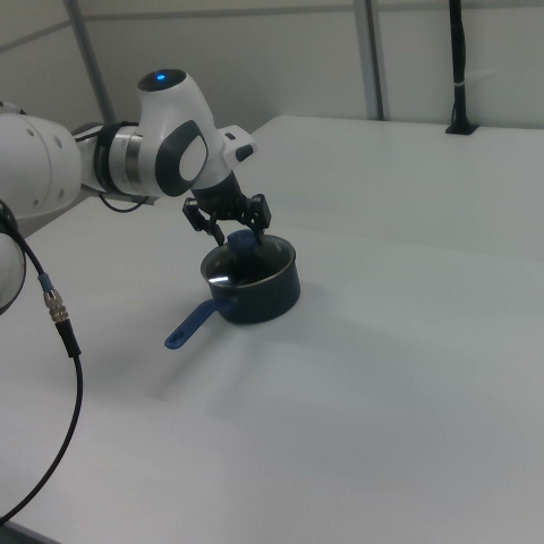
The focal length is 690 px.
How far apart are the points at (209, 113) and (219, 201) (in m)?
0.152
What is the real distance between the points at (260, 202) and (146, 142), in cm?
25.3
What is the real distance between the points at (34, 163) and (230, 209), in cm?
46.8
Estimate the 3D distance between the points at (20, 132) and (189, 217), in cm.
49.2
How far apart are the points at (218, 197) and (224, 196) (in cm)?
1.1
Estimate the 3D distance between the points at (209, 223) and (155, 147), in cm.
27.1
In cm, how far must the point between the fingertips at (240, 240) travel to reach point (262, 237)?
4.9
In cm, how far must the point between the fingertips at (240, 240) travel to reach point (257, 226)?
6.7
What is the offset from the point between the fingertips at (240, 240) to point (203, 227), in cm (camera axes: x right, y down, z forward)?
-6.0, -2.3, -3.0
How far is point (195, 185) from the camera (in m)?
1.069
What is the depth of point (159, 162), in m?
0.924
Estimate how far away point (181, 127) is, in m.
0.956
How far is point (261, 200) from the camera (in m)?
1.150
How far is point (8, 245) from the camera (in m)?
0.607
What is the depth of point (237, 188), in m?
1.128
